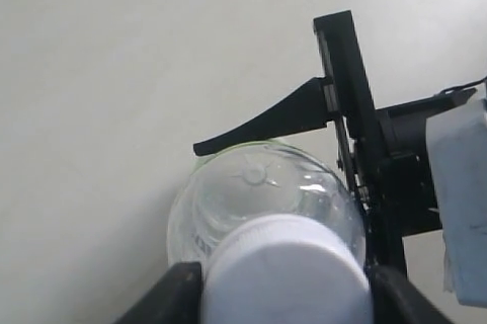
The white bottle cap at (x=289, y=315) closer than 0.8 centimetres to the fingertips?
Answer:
no
